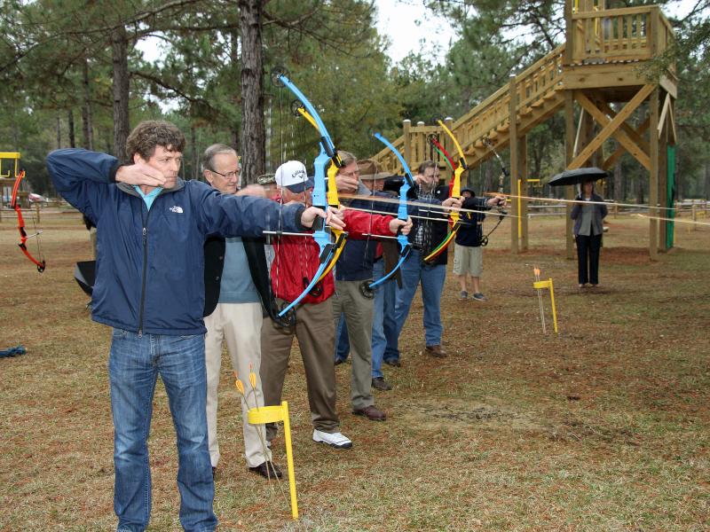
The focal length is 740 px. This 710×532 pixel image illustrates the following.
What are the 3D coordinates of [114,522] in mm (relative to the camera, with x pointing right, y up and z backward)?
(-1160, -1242, -3561)

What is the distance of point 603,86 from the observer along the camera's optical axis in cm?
1485

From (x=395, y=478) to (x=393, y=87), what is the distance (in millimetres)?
27772

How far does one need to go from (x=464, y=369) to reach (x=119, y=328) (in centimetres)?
415

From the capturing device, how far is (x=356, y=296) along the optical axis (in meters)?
4.99

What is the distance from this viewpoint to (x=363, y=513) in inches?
142

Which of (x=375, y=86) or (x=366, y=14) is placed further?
(x=375, y=86)

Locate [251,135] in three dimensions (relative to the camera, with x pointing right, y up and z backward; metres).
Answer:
(-1.59, 2.01, -11.31)

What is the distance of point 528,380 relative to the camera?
6.14 meters

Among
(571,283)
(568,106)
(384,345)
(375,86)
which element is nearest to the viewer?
(384,345)

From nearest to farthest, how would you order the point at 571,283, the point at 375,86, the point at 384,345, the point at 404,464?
1. the point at 404,464
2. the point at 384,345
3. the point at 571,283
4. the point at 375,86

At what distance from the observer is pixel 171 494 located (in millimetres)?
3918

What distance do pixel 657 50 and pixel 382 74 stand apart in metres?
17.3

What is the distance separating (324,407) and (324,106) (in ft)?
78.1

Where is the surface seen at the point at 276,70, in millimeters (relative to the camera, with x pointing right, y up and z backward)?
(-405, 1008, -3797)

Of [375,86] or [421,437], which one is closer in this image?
[421,437]

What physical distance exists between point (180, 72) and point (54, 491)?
1687 cm

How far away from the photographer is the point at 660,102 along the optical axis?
18.0 meters

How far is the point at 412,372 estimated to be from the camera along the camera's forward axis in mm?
6527

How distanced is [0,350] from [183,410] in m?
5.32

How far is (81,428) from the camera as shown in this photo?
505cm

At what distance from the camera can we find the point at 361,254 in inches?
200

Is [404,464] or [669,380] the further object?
[669,380]
